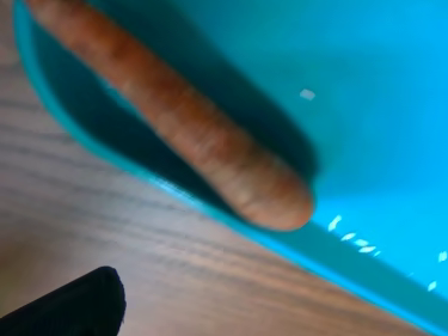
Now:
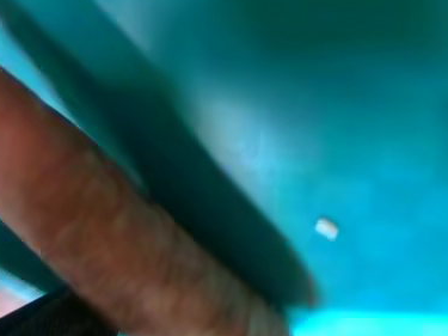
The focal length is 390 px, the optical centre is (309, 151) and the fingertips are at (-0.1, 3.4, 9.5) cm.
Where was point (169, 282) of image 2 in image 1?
[221, 126]
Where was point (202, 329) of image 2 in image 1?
[245, 155]
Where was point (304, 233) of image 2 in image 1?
[294, 100]
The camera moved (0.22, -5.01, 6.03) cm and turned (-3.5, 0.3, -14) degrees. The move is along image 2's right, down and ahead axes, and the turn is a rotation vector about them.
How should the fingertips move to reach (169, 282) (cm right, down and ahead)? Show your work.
Match in image 1: (221, 126)
Lens distortion: small
Without the rotation = (221, 126) rotated by (3.5, -0.3, 14) degrees = (230, 81)
Shift in y = 81 - 282 = -201 px
Pixels from centre = 81 - 151 = -70 px
Depth = (focal length · move down - pixels from centre · move ahead) / shift = (390 · (-5.01) - (-70) · 6.03) / (-201) = (-1953.9 - (-422.1)) / (-201) = -1531.8 / (-201) = 7.6 cm
Right of the camera = (x - centre x) · depth / focal length = (169 - 309) · 7.6 / 390 = -2.7 cm
Down from the camera = (y - centre y) · depth / focal length = (282 - 151) · 7.6 / 390 = 2.6 cm
From the fingertips = (right, down, depth) - fingertips = (-2.7, 2.6, 7.6) - (-0.1, 3.4, 9.5) = (-2.6, -0.8, -1.9) cm
Is that point where the fingertips would close? maybe
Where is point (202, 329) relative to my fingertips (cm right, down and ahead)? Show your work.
Match in image 1: (245, 155)
Lens distortion: small
Without the rotation = (245, 155) rotated by (3.5, -0.3, 14) degrees = (247, 115)
Shift in y = 115 - 329 = -214 px
Pixels from centre = 115 - 151 = -36 px
Depth = (focal length · move down - pixels from centre · move ahead) / shift = (390 · (-5.01) - (-36) · 6.03) / (-214) = (-1953.9 - (-217.08)) / (-214) = -1736.82 / (-214) = 8.1 cm
Right of the camera = (x - centre x) · depth / focal length = (202 - 309) · 8.1 / 390 = -2.2 cm
Down from the camera = (y - centre y) · depth / focal length = (329 - 151) · 8.1 / 390 = 3.7 cm
From the fingertips = (right, down, depth) - fingertips = (-2.2, 3.7, 8.1) - (-0.1, 3.4, 9.5) = (-2.1, 0.3, -1.4) cm
Is that point where the fingertips would close? maybe
